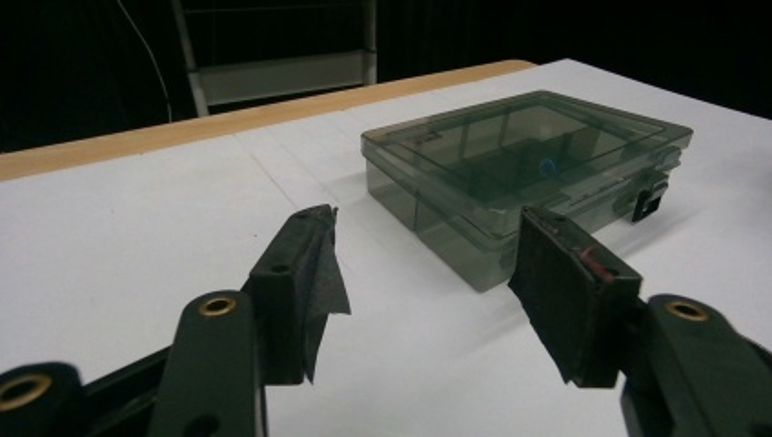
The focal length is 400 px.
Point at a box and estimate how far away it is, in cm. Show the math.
Pixel: (539, 150)
Edge pixels: (397, 217), (684, 148)
Size in pixels = √((684 - 397)² + (217 - 148)²) = 295 px
True size ≈ 20.3 cm
Distance from the camera = focal length · true size / size in pixels = 400 · 20.3 / 295 = 27.5 cm
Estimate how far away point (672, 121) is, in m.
0.438
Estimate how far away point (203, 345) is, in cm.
5.9
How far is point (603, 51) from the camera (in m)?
1.006
